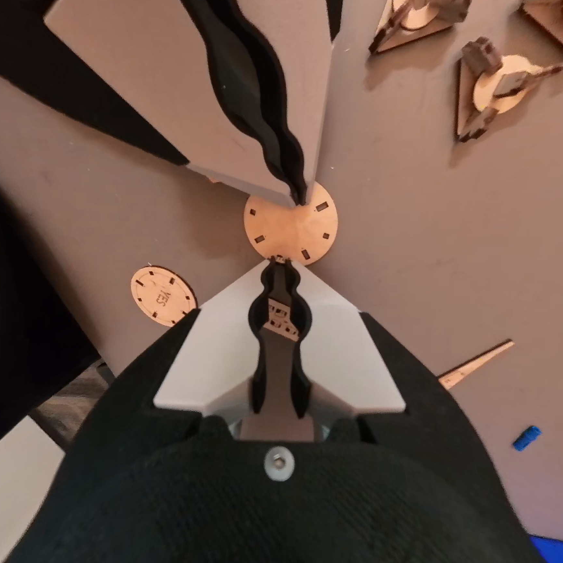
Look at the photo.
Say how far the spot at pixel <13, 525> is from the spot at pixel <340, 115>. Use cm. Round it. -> Around 312 cm.
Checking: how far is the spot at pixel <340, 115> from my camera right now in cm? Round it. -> Around 12 cm.
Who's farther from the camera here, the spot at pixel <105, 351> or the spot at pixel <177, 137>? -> The spot at pixel <105, 351>.
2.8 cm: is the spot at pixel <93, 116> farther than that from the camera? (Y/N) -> Y.
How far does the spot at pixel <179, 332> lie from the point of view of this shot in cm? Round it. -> Around 8 cm.
